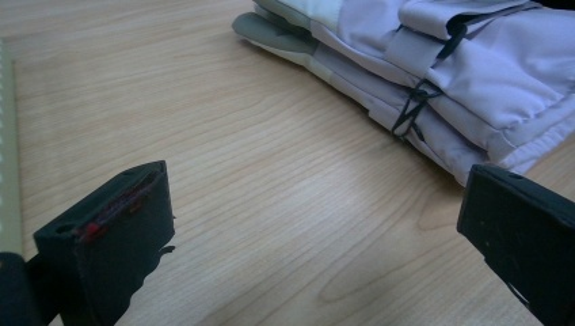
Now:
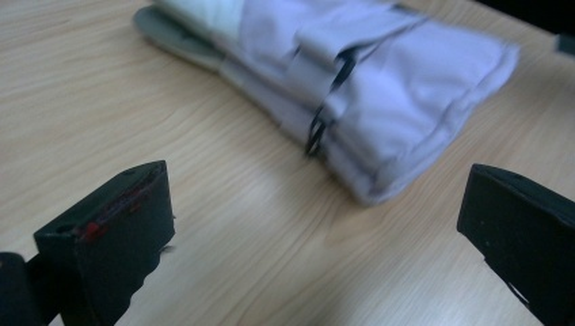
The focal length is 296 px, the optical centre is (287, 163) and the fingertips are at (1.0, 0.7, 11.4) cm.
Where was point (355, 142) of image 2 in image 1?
[463, 110]
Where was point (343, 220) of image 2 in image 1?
[437, 208]
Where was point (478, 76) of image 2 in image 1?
out of view
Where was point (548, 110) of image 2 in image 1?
out of view
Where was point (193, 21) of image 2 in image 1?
[294, 9]
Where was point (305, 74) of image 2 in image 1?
[406, 49]
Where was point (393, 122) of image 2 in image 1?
[511, 89]
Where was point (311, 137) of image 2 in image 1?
[403, 115]
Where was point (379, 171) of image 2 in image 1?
[492, 141]
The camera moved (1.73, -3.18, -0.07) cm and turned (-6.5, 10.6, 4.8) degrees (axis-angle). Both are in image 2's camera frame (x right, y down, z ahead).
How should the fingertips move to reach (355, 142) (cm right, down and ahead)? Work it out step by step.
Match in image 1: (463, 110)
Lens distortion: small
With the camera's turn undone = (463, 110) rotated by (6.5, -10.6, -4.8) degrees = (393, 69)
Shift in y = 69 − 142 = -73 px
Pixels from centre = 69 − 163 = -94 px
Depth = (focal length × move down − pixels from centre × move ahead) / shift = (296 × (-3.18) − (-94) × (-0.07)) / (-73) = (-941.28 − 6.58) / (-73) = -947.86 / (-73) = 13.0 cm
Right of the camera = (x − centre x) × depth / focal length = (355 − 287) × 13.0 / 296 = 3.0 cm
Down from the camera = (y − centre y) × depth / focal length = (142 − 163) × 13.0 / 296 = -0.9 cm
From the fingertips = (right, down, depth) − fingertips = (3.0, -0.9, 13.0) − (1.0, 0.7, 11.4) = (2.0, -1.6, 1.6) cm
Between the fingers? no
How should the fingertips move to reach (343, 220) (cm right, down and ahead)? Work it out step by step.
Match in image 1: (437, 208)
Lens distortion: small
With the camera's turn undone = (437, 208) rotated by (6.5, -10.6, -4.8) degrees = (374, 163)
Shift in y = 163 − 220 = -57 px
Pixels from centre = 163 − 163 = 0 px
Depth = (focal length × move down − pixels from centre × move ahead) / shift = (296 × (-3.18) − 0 × (-0.07)) / (-57) = (-941.28 − 0) / (-57) = -941.28 / (-57) = 16.5 cm
Right of the camera = (x − centre x) × depth / focal length = (343 − 287) × 16.5 / 296 = 3.1 cm
Down from the camera = (y − centre y) × depth / focal length = (220 − 163) × 16.5 / 296 = 3.2 cm
From the fingertips = (right, down, depth) − fingertips = (3.1, 3.2, 16.5) − (1.0, 0.7, 11.4) = (2.1, 2.5, 5.1) cm
Between the fingers? no
